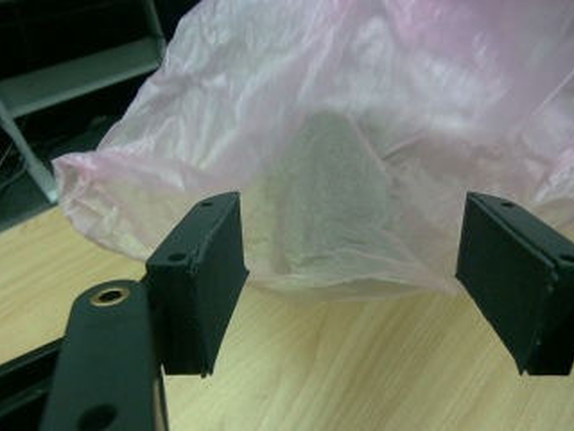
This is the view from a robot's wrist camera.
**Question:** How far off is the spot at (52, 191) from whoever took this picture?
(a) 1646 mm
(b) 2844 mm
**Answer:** a

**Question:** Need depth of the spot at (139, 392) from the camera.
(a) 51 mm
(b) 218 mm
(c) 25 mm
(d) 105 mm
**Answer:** a

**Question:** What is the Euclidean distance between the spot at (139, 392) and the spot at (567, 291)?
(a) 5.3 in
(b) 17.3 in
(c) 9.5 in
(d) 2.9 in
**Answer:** d

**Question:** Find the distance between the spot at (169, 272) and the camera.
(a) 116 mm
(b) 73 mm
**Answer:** b

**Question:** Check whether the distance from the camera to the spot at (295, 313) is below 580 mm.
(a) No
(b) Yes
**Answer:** b

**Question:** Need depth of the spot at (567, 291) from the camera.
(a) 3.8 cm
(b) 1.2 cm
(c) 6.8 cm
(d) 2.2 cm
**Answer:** c

